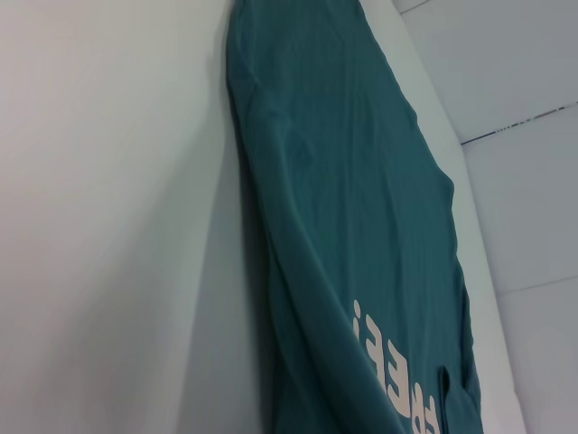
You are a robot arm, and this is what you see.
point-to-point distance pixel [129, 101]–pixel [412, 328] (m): 0.352
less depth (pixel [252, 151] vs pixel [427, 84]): pixel [252, 151]
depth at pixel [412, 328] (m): 0.499
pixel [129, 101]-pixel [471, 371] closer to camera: pixel [129, 101]
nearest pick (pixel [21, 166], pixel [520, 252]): pixel [21, 166]
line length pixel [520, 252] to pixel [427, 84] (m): 0.378
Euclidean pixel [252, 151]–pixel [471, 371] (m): 0.452
